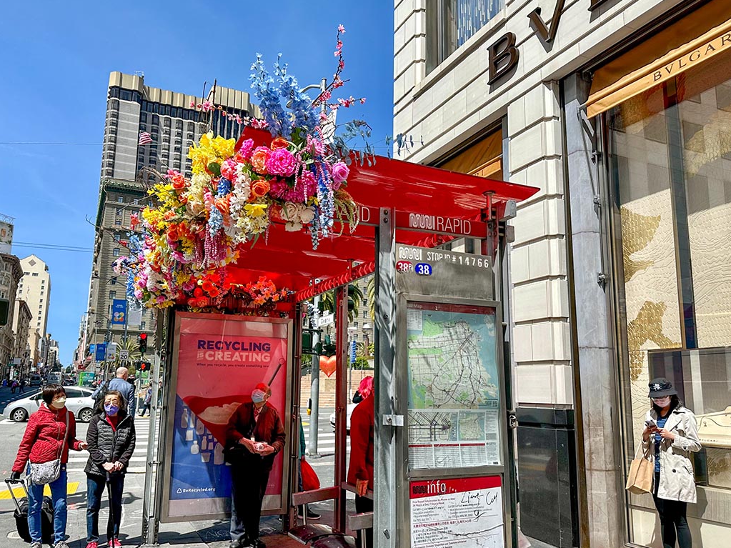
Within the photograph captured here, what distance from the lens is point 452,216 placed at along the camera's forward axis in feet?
18.2

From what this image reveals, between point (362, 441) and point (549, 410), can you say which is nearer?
point (362, 441)

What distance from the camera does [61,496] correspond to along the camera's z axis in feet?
21.3

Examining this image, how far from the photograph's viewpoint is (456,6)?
11238 mm

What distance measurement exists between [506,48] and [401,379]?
21.5 ft

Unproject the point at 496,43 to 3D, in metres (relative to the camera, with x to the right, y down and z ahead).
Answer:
(2.01, -3.52, 9.24)

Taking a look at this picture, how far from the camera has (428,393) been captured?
4460 millimetres

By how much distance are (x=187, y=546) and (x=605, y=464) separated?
495 cm

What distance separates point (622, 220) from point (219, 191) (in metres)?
5.23

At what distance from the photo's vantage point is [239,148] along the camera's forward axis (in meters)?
4.46

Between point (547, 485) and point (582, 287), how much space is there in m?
2.44

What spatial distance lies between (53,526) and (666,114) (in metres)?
8.42

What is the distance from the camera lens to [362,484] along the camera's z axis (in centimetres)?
573

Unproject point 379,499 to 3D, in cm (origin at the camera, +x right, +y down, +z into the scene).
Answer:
(10, 161, 422)

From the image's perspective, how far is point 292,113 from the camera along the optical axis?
426 centimetres

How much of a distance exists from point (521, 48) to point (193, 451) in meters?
7.17

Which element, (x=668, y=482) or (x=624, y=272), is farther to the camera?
(x=624, y=272)

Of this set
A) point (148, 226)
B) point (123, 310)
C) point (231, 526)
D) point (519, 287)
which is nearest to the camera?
point (148, 226)

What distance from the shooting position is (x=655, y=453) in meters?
6.04

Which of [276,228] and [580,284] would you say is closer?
[276,228]

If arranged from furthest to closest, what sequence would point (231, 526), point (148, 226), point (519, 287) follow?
point (519, 287) > point (231, 526) > point (148, 226)

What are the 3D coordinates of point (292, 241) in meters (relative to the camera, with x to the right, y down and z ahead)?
(-0.78, -0.34, 6.35)

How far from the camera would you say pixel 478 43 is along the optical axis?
32.0 feet
